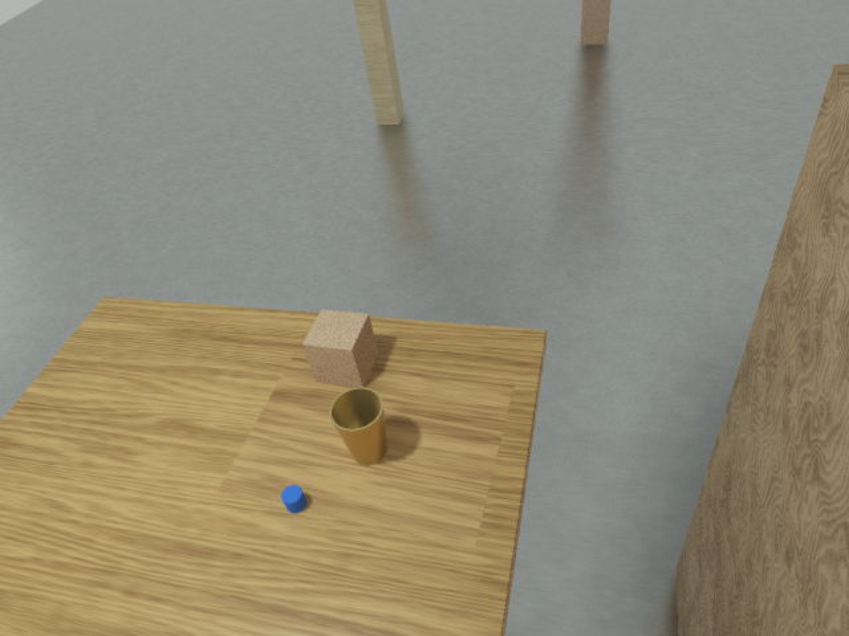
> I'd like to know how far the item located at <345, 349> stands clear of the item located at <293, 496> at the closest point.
~0.190m
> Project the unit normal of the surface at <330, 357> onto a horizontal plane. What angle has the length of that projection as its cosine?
~0 deg
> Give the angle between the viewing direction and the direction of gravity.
~46 deg
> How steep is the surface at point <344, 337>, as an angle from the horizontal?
~0 deg
